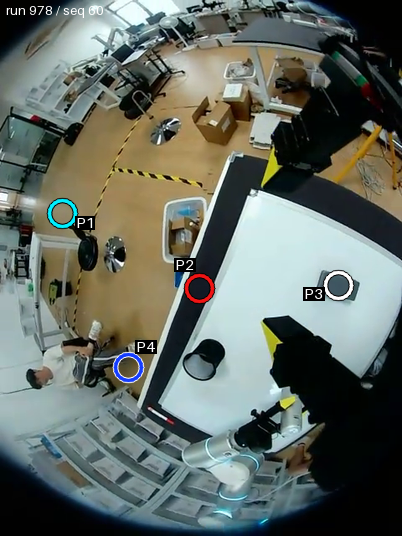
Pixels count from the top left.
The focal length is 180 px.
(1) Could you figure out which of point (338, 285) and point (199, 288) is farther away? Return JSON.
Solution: {"value": "point (199, 288)"}
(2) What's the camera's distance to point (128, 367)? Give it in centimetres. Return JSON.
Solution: {"value_cm": 167}
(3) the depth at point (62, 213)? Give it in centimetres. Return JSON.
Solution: {"value_cm": 239}
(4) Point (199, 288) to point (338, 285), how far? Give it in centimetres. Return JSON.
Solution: {"value_cm": 37}
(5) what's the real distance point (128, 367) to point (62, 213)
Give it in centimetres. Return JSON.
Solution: {"value_cm": 274}
